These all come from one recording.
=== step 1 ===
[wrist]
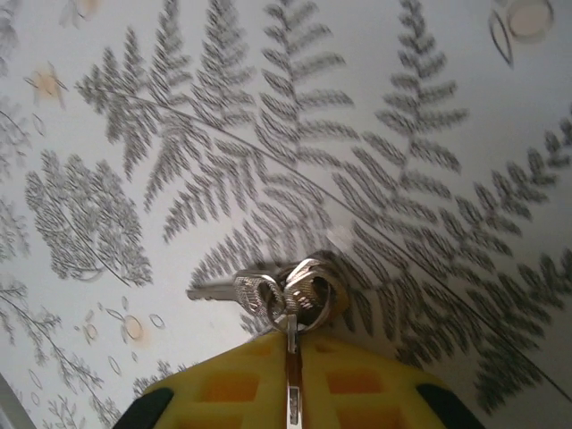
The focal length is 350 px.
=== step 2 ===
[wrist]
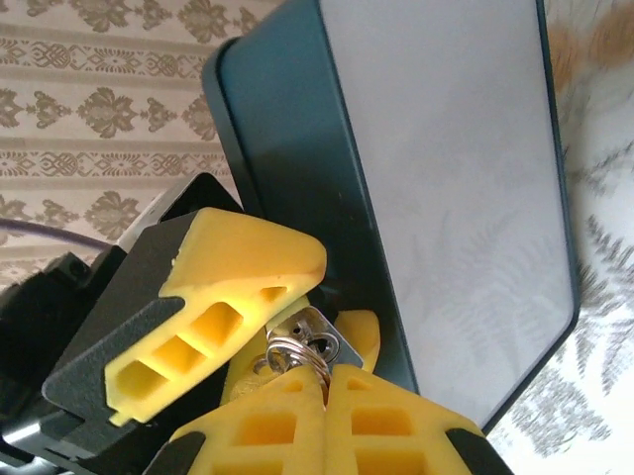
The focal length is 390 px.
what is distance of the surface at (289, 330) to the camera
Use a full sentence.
The surface at (289, 330) appears at a camera distance of 96 millimeters.
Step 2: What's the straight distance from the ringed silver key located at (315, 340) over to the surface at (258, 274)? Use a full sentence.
The surface at (258, 274) lies at a distance from the ringed silver key located at (315, 340) of about 23 millimeters.
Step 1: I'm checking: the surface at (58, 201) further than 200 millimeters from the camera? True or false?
false
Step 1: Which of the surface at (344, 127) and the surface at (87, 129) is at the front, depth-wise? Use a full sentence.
Of the two, the surface at (344, 127) and the surface at (87, 129), the one nearest the camera is the surface at (344, 127).
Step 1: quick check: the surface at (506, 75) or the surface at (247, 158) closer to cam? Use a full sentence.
Depth-wise, of the surface at (506, 75) and the surface at (247, 158), the nearer is the surface at (506, 75).
